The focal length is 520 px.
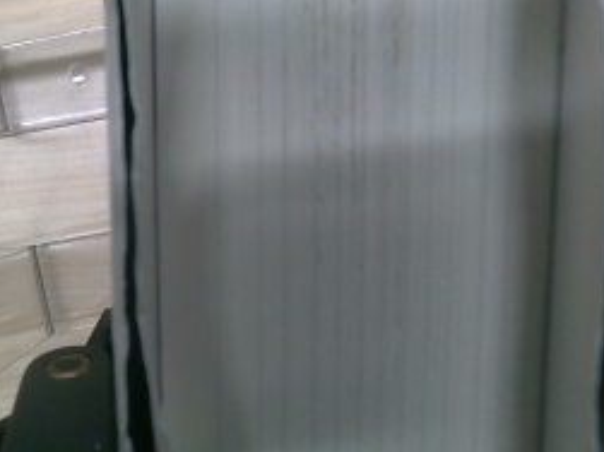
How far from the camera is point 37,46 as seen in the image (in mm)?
235

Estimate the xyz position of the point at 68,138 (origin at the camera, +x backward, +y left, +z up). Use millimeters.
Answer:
(-240, 112, 42)

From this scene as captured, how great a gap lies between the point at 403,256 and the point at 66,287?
0.225m

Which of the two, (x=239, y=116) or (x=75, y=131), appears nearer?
(x=239, y=116)

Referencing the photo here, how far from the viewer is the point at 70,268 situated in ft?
0.802

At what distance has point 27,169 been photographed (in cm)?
23.8

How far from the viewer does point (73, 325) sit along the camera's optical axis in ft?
0.809

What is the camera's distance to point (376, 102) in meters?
0.060

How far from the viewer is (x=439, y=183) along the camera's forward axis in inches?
2.42

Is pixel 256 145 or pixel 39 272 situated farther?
pixel 39 272

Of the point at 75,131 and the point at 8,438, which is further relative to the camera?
the point at 75,131

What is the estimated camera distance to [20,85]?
23.5 centimetres

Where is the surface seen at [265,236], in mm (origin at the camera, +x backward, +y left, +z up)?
(-59, 4, -1)

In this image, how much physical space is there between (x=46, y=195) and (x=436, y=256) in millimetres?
227

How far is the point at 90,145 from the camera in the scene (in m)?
0.242

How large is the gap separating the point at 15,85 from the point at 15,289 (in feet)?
0.323

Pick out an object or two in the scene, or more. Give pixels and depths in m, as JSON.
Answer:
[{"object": "thick white book", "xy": [366, 246], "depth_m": 0.061}]

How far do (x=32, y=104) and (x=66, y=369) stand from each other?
206 millimetres
